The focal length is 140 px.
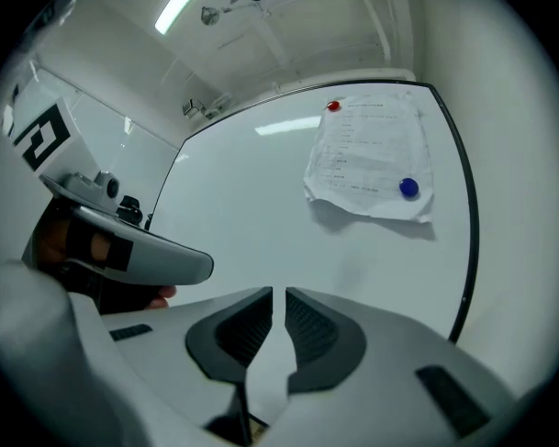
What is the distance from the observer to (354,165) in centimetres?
20.6

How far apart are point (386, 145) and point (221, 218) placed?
37.2cm

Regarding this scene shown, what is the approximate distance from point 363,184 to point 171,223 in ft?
2.042

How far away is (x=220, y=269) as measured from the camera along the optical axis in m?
0.282

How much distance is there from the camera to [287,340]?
0.185m

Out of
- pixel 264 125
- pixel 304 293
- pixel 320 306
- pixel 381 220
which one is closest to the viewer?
pixel 320 306

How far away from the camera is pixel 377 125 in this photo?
7.87 inches

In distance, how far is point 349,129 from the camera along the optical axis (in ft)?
0.741

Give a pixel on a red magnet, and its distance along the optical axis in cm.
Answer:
[334,106], 24.9 cm

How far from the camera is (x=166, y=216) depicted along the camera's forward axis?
513mm

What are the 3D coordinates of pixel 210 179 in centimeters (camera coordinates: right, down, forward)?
(-21.3, -13.7, 39.4)

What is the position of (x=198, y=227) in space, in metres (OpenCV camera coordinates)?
(-0.228, 0.011, 0.359)

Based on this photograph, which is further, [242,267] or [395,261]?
[242,267]

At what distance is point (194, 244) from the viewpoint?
0.351 metres

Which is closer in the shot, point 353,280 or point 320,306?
point 320,306

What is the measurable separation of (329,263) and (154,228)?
0.808 metres

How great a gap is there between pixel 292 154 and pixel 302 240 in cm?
17.9

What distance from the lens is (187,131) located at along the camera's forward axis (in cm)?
215.7
